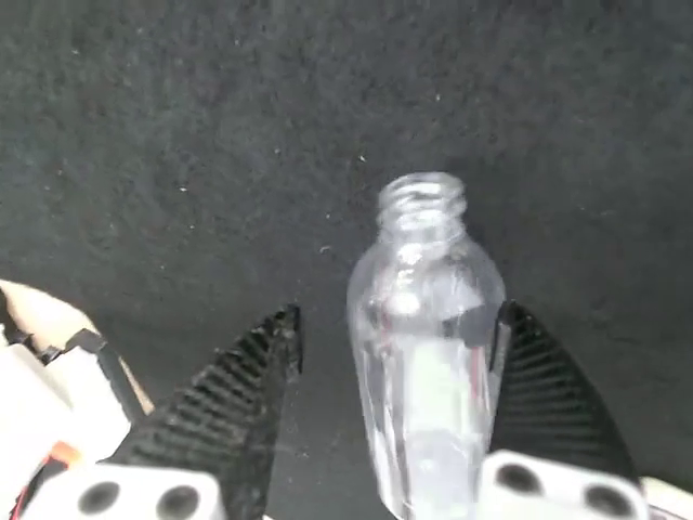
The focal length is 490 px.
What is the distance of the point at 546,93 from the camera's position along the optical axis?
12.0cm

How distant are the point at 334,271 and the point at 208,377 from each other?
6.8 cm

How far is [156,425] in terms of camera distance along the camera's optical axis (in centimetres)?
9.0

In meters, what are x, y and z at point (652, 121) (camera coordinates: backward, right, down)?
(-0.118, 0.075, -0.032)

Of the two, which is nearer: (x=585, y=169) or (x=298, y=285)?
(x=585, y=169)

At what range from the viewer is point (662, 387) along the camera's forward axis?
15.7 cm

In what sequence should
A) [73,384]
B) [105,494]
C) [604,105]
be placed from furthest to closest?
[73,384]
[604,105]
[105,494]

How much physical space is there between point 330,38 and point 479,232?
0.067 m

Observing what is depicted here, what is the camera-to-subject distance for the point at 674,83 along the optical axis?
0.113 m

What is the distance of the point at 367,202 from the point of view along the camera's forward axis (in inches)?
5.77

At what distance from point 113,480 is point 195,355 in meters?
0.128

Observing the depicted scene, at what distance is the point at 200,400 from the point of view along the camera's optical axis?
9.7 centimetres

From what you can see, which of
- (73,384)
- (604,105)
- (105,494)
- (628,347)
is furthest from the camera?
(73,384)

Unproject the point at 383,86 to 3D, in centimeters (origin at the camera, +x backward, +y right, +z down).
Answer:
(-12.8, 1.1, -4.4)

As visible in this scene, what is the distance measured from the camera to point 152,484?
7.7 centimetres

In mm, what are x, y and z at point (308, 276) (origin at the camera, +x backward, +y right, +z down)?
(-167, -11, 8)

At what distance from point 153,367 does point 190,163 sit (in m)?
0.103

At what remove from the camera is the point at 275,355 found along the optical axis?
4.42 inches

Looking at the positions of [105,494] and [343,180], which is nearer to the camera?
[105,494]

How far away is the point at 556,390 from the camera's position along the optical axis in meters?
0.097

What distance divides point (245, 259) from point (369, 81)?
0.243 ft

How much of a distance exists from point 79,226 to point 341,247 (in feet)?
0.321

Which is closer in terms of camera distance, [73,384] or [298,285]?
[298,285]
